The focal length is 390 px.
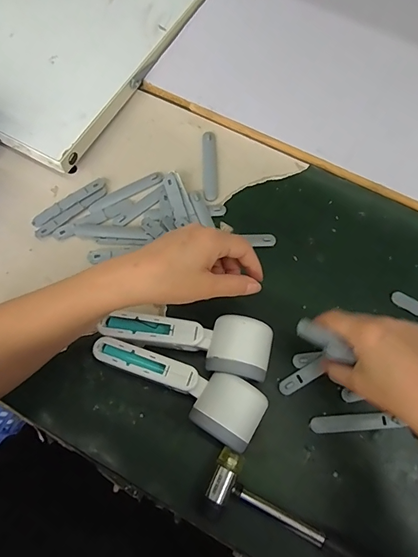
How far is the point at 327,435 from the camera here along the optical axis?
0.38 meters

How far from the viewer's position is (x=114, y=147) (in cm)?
48.5

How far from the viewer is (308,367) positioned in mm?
400

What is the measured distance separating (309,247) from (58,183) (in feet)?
1.03

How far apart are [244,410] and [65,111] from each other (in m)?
0.40

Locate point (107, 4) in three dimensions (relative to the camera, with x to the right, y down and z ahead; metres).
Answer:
(-0.143, -0.387, 0.530)

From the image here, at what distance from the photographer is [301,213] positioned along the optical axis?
463 millimetres

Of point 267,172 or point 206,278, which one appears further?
point 267,172

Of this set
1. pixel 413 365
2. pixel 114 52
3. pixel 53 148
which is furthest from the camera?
pixel 114 52

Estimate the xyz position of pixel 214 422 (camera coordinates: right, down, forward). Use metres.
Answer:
(0.005, 0.129, 0.353)

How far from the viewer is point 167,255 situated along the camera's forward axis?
306 millimetres

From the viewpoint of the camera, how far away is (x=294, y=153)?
0.48 m

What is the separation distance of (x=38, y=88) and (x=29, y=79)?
1.5cm

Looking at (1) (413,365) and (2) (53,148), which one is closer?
(1) (413,365)

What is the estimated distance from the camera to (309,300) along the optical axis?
42.9 cm

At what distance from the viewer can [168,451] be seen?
38.3cm

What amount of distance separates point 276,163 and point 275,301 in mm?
178

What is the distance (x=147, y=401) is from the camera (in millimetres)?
392

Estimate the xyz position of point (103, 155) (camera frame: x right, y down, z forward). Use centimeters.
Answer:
(-13.2, -15.5, 48.1)

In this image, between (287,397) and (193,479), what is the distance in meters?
0.12

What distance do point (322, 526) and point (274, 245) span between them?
10.99 inches

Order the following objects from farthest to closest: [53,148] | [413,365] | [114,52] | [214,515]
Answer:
[114,52] > [53,148] > [214,515] > [413,365]
